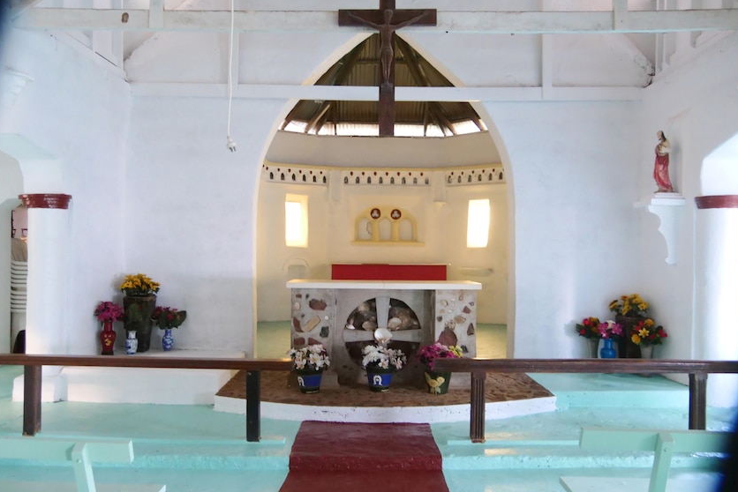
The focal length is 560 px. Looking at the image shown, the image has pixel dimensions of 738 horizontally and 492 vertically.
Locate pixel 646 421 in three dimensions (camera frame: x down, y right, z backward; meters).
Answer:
(1.81, 2.87, -5.78)

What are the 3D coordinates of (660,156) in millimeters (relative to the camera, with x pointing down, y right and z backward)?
(-1091, 3551, -6782)

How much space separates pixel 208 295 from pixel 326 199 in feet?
17.9

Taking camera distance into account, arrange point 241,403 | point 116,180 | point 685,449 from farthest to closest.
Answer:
point 116,180 → point 241,403 → point 685,449

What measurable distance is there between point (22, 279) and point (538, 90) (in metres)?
8.02

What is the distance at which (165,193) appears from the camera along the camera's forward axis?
763 centimetres

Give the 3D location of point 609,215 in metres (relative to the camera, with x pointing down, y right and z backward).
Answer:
(-0.42, 3.32, -7.70)

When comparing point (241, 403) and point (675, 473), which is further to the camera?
point (241, 403)

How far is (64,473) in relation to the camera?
4485 mm

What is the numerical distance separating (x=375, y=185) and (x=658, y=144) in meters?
6.71

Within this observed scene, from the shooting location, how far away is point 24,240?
8.64 meters

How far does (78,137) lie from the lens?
20.9 ft

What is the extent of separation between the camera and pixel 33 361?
190 inches

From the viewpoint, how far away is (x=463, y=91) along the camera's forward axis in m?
7.69

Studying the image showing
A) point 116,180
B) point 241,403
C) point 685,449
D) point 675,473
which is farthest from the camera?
point 116,180

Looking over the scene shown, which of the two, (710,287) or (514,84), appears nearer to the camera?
(710,287)

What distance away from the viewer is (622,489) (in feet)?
9.84

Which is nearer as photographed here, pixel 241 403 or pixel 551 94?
pixel 241 403

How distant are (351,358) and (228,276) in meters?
2.23

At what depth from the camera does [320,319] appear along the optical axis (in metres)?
6.44

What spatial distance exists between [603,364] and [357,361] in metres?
2.84

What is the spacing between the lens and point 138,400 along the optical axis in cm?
628

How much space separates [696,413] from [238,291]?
546 centimetres
